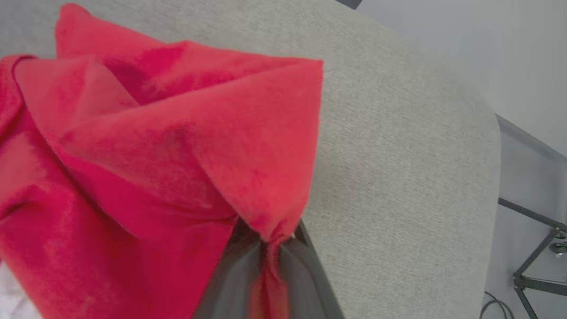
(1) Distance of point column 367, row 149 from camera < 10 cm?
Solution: no
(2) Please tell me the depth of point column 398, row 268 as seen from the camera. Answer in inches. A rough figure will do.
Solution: 9 in
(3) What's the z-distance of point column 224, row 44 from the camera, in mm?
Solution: 215 mm
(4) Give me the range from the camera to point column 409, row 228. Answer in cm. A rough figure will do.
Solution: 24 cm
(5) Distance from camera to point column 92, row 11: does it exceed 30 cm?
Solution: no
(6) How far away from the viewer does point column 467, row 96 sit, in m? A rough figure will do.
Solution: 0.32 m
